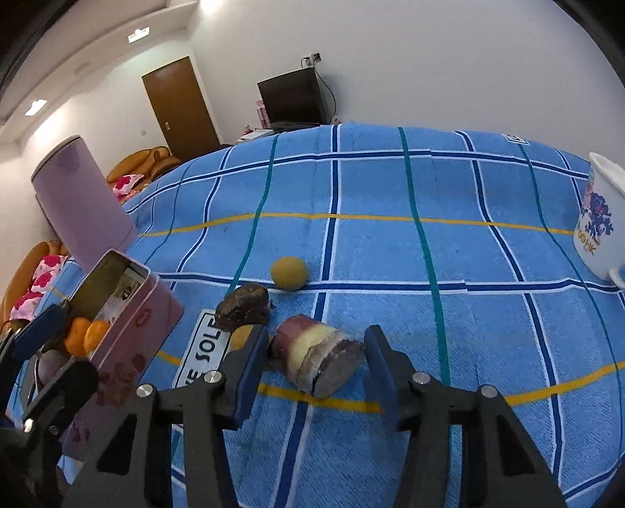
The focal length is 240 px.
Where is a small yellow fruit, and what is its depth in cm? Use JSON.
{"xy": [289, 272], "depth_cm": 16.9}
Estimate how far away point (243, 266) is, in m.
0.205
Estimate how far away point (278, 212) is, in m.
0.237
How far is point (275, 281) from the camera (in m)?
0.172
